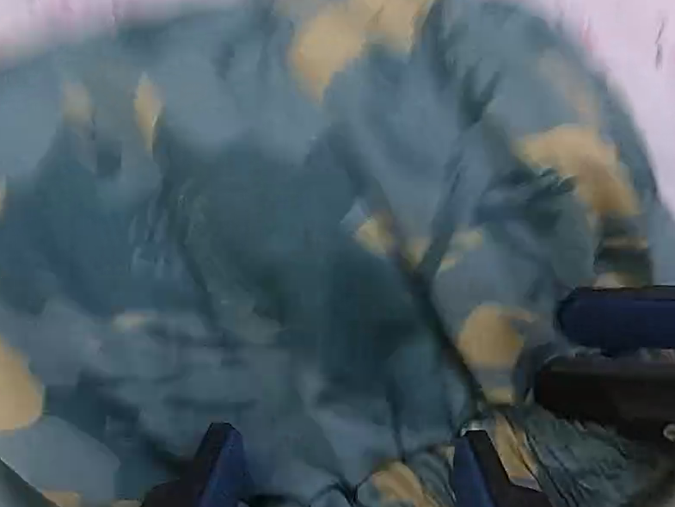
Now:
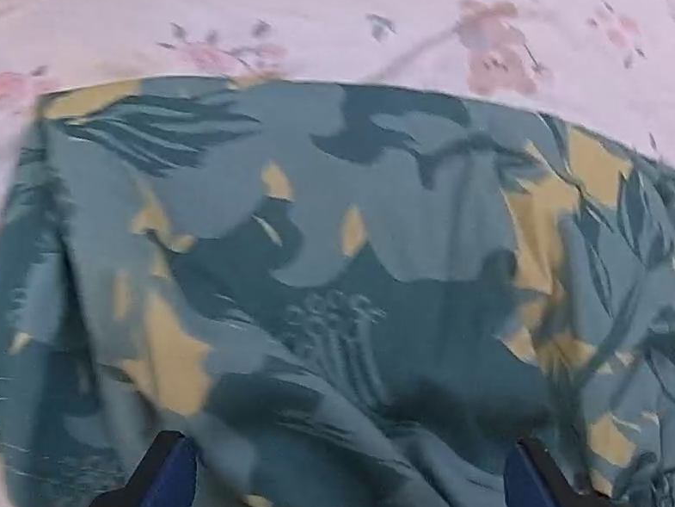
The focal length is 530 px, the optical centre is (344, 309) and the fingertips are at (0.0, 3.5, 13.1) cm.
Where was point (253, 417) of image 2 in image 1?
[92, 405]
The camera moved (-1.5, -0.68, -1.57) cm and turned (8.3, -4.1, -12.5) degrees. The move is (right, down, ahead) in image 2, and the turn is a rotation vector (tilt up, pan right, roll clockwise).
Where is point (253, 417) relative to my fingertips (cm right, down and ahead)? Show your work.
In image 1: (92, 405)
Lens distortion: too large to triangulate
Depth ~ 12.0 cm
Right of the camera = (x - centre x) * depth / focal length = (253 - 344) * 12.0 / 530 = -2.1 cm
Down from the camera = (y - centre y) * depth / focal length = (417 - 309) * 12.0 / 530 = 2.4 cm
From the fingertips = (right, down, depth) - fingertips = (-2.1, 2.4, 12.0) - (0.0, 3.5, 13.1) = (-2.1, -1.1, -1.1) cm
Would closing now pinch that exact spot? maybe
